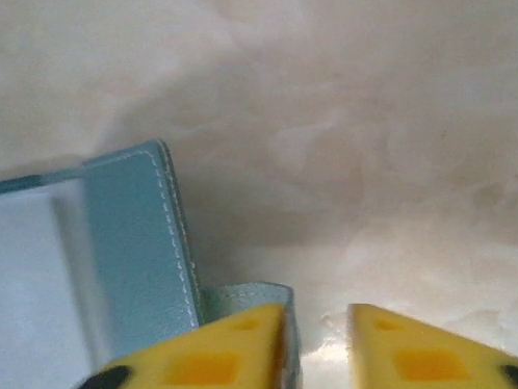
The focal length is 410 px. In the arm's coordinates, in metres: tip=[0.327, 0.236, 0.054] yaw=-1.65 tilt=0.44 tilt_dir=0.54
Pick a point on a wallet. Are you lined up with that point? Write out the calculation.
Wallet: at (89, 271)
Going straight down, the gripper lands at: (353, 262)
Error right in the image ≈ -0.096 m
Error up in the image ≈ -0.008 m
Image right, in the arm's axes = (cos(yaw), sin(yaw)) = (cos(-1.65), sin(-1.65)) = (-0.079, -0.997)
Image up, in the arm's axes = (-sin(yaw), cos(yaw)) = (0.997, -0.079)
Move = error right · image right + error up · image up = -0.096 · (-0.079, -0.997) + (-0.008) · (0.997, -0.079) = (0.000, 0.096) m
New position = tip + move = (0.327, 0.236) + (0.000, 0.096) = (0.327, 0.332) m
Length of the move = √(0.000² + 0.096²) = 0.096 m
Lined up (within 0.02 m)? 0.096 ≥ 0.02, so no
